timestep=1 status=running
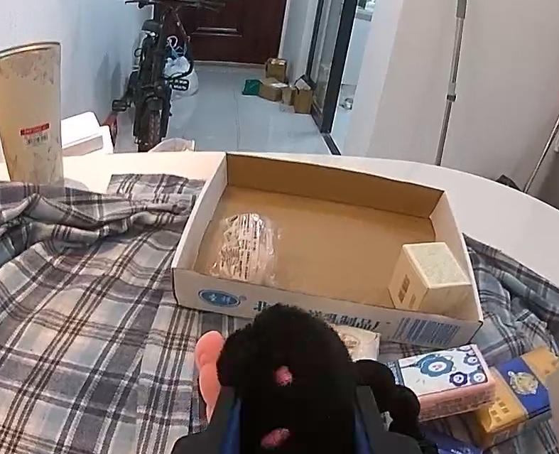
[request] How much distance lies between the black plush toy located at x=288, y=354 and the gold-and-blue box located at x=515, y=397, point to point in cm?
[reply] I get 22.0 cm.
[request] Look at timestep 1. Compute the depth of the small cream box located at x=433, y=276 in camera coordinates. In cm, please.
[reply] About 31.8 cm.
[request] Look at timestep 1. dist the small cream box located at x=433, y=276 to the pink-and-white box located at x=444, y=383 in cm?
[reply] Straight line: 9.7 cm.
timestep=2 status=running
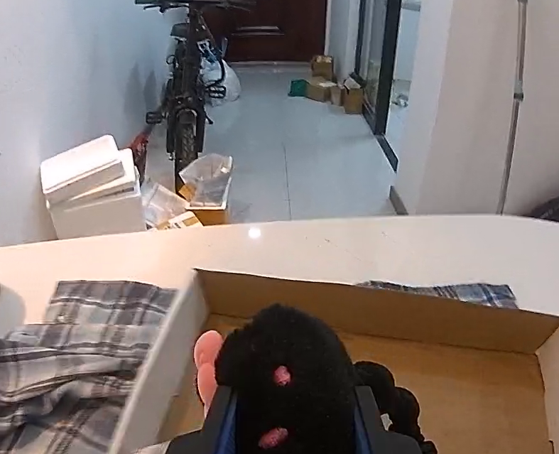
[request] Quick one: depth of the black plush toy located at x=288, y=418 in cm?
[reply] I'd estimate 9.9 cm.
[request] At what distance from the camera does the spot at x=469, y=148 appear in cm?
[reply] Somewhere near 138.1 cm.
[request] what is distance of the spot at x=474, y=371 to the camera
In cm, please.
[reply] It's roughly 24.2 cm from the lens.
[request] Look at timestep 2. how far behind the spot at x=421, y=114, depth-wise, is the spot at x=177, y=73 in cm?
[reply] The spot at x=177, y=73 is farther by 73.5 cm.
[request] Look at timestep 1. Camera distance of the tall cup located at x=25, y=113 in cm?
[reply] It's about 38.5 cm away.
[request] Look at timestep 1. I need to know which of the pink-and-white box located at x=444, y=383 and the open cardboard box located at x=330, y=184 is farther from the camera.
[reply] My answer is the open cardboard box.
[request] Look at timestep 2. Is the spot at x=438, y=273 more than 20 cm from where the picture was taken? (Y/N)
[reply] Y
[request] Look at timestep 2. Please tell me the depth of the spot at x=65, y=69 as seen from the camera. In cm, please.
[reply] Depth: 134.9 cm.
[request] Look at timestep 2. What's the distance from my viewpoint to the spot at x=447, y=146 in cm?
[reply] 139.4 cm or so.
